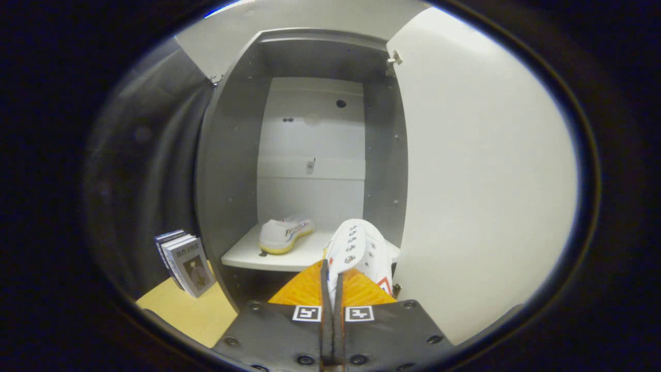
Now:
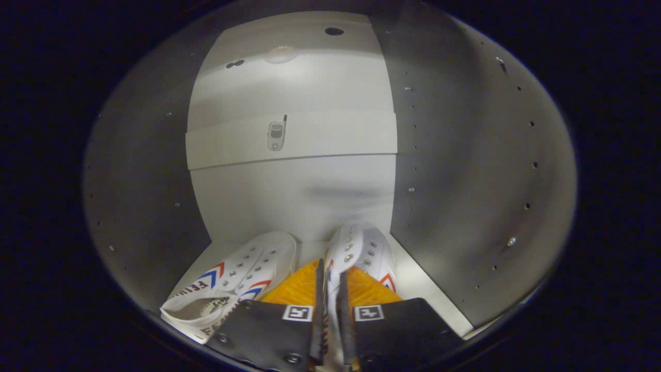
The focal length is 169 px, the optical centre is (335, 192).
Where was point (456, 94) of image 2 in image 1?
[384, 154]
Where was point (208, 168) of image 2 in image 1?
[272, 177]
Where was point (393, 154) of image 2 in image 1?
[363, 180]
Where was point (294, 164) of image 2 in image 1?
[317, 181]
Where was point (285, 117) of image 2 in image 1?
[314, 158]
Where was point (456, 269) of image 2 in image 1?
[386, 222]
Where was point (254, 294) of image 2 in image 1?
[302, 226]
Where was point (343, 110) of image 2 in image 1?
[341, 158]
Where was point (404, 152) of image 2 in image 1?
[368, 179]
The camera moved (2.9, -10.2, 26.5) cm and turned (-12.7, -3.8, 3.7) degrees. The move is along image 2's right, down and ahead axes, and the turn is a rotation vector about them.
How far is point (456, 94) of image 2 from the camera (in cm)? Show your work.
Same point in image 1: (384, 154)
Lens distortion: too large to triangulate
Estimated depth ≈ 9.6 cm
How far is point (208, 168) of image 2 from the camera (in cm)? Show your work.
Same point in image 1: (272, 177)
Lens distortion: too large to triangulate
Estimated depth ≈ 21.1 cm
